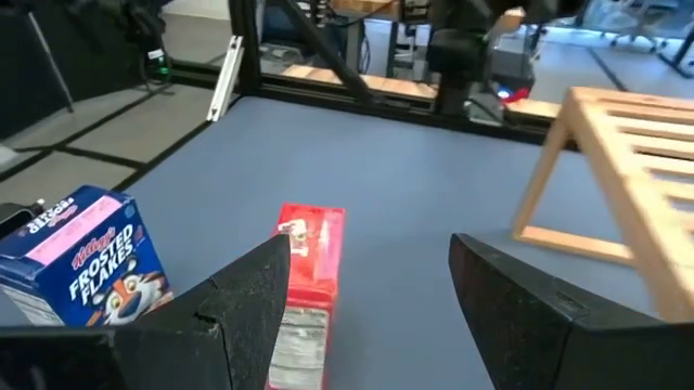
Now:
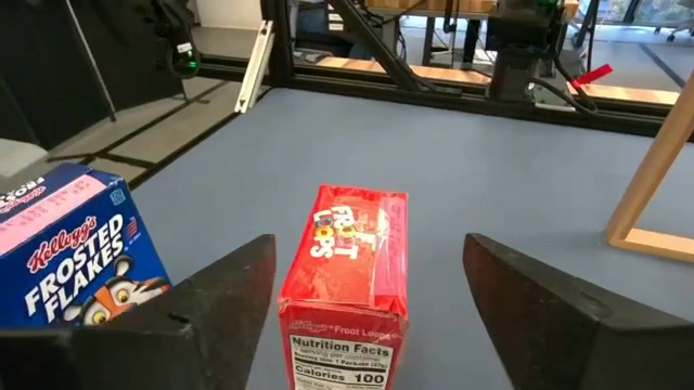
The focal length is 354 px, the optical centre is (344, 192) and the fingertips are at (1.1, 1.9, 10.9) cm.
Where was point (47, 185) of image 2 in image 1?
[77, 204]
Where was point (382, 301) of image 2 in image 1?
[321, 282]
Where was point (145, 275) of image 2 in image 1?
[147, 270]
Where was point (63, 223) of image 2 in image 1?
[94, 233]
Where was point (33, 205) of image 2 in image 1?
[71, 220]
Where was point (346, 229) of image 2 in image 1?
[300, 235]
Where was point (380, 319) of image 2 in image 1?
[320, 293]
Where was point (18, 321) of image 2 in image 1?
[65, 303]
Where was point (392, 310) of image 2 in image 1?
[327, 288]
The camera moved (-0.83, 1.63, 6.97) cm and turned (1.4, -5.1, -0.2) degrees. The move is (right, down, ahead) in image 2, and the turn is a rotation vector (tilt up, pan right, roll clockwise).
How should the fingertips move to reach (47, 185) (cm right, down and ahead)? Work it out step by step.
In image 1: (77, 204)
Lens distortion: small
Without the rotation = (77, 204) rotated by (-1.4, 5.1, 0.2) degrees = (123, 211)
Parallax in x = 123 - 47 = 76 px
Pixels from centre = 123 - 344 = -221 px
Depth = (focal length * move right - pixels from centre * move ahead) / parallax = (354 * (-0.83) - (-221) * 6.97) / 76 = (-293.82 - (-1540.37)) / 76 = 1246.55 / 76 = 16.4 cm
Right of the camera: about -14.0 cm
Down from the camera: about -0.3 cm
From the fingertips = (right, down, depth) - fingertips = (-14.0, -0.3, 16.4) - (1.1, 1.9, 10.9) = (-15.1, -2.2, 5.5) cm
Is that point where the fingertips would close? no
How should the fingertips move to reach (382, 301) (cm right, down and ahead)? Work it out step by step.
In image 1: (321, 282)
Lens distortion: small
Without the rotation = (321, 282) rotated by (-1.4, 5.1, 0.2) degrees = (352, 291)
Parallax in x = 352 - 382 = -30 px
Pixels from centre = 352 - 344 = 8 px
Depth = (focal length * move right - pixels from centre * move ahead) / parallax = (354 * (-0.83) - 8 * 6.97) / (-30) = (-293.82 - 55.76) / (-30) = -349.58 / (-30) = 11.7 cm
Right of the camera = (x - centre x) * depth / focal length = (382 - 344) * 11.7 / 354 = 1.3 cm
Down from the camera = (y - centre y) * depth / focal length = (301 - 192) * 11.7 / 354 = 3.6 cm
From the fingertips = (right, down, depth) - fingertips = (1.3, 3.6, 11.7) - (1.1, 1.9, 10.9) = (0.2, 1.7, 0.8) cm
Is that point where the fingertips would close? no
